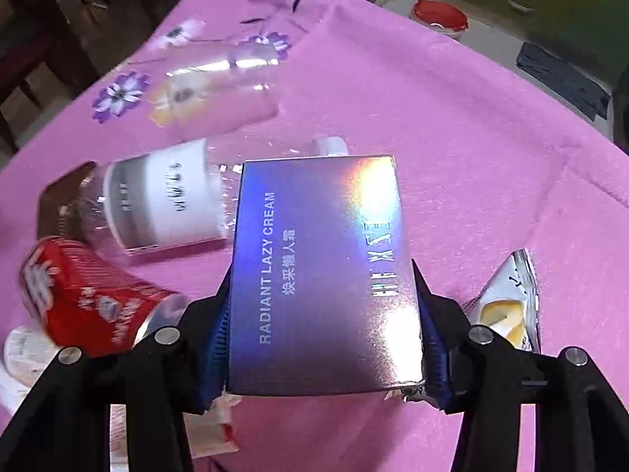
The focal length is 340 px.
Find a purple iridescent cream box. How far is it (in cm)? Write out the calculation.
Position in the image: (321, 265)
Edge pixels: (232, 282), (412, 269)
Size in pixels = √((412 - 232)² + (282 - 269)²) = 180 px
True size ≈ 5.2 cm
Distance = focal length · true size / size in pixels = 340 · 5.2 / 180 = 9.8 cm
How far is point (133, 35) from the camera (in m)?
1.632
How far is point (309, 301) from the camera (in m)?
0.090
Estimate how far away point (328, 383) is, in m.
0.078
